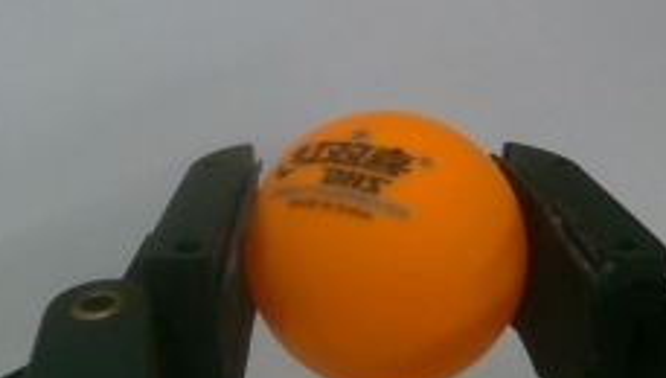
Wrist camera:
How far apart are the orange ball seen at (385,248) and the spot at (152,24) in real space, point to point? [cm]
about 21 centimetres
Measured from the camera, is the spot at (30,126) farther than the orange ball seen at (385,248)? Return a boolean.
true
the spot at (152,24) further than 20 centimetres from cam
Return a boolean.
true
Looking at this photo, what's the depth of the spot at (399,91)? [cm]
about 25 centimetres
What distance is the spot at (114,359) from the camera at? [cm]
about 6 centimetres
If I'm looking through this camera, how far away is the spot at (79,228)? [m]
about 0.19 metres
